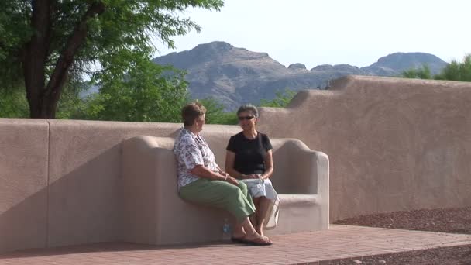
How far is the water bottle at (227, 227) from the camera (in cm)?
971.9
